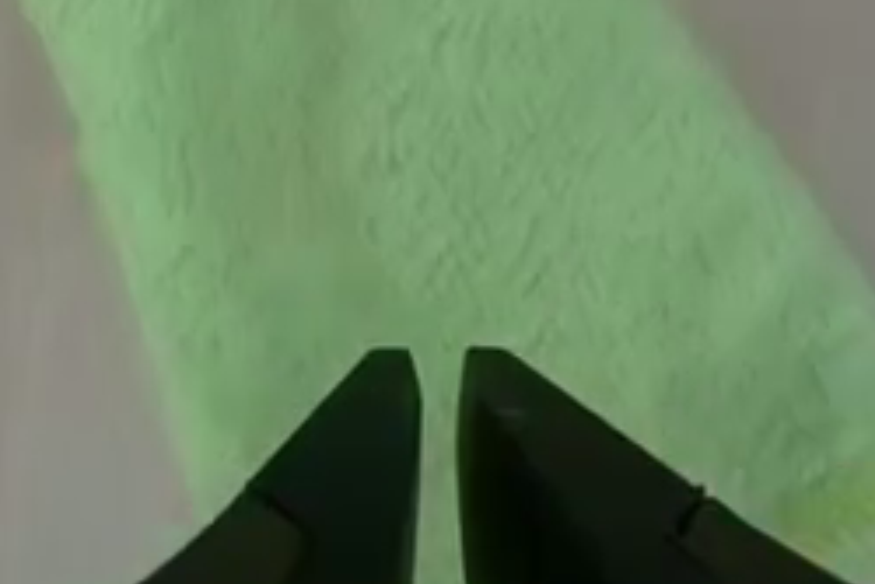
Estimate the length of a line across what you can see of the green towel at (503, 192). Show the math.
Actual size ≈ 8.7 cm
Opposite edges: (148, 342), (732, 97)
Size in the image = √((732 − 148)² + (342 − 97)²) = 633 px
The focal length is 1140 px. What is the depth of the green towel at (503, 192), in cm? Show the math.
Depth = focal length × actual size / size in the image = 1140 × 8.7 / 633 = 15.7 cm
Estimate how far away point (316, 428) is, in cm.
8.5
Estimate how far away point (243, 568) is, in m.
0.07
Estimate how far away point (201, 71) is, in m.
0.16
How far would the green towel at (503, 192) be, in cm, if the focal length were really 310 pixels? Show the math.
Depth = focal length × actual size / size in the image = 310 × 8.7 / 633 = 4.3 cm
